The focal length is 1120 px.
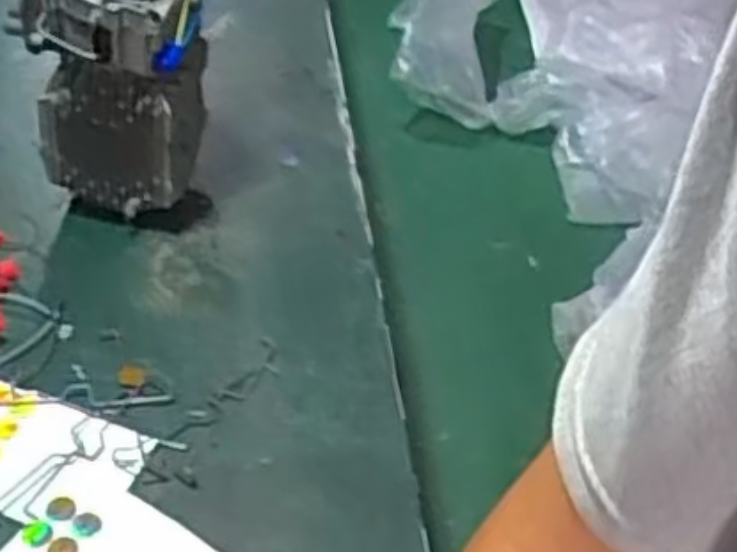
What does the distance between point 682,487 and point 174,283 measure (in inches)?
27.86

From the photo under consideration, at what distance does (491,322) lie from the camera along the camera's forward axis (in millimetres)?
1978

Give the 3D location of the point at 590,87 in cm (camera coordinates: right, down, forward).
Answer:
(44.6, -38.1, 238.5)

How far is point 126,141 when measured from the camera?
95.9 cm

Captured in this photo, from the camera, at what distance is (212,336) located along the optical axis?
92.6cm

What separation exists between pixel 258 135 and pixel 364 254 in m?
0.195

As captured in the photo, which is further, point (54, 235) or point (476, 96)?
point (476, 96)

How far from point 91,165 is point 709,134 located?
2.522ft

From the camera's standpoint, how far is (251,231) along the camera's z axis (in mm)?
1047

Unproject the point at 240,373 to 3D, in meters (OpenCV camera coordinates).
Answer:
(-0.104, 0.079, 0.902)

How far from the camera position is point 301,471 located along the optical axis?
0.845 metres

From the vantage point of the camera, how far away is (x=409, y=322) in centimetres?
194.3

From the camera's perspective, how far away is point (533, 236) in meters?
2.148

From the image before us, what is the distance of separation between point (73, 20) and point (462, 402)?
3.578 ft

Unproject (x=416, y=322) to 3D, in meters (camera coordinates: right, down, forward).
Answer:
(0.080, 0.080, 1.954)

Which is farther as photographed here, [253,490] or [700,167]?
[253,490]

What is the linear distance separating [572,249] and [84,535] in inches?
59.50

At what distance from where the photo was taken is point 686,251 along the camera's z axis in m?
0.303

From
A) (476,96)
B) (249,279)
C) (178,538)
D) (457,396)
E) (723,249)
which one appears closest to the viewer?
(723,249)

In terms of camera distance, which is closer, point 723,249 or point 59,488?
point 723,249

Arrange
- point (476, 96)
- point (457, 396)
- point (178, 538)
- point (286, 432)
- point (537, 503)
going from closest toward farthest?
point (537, 503) → point (178, 538) → point (286, 432) → point (457, 396) → point (476, 96)

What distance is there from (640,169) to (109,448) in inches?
62.18

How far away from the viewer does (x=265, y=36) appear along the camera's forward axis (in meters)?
1.291
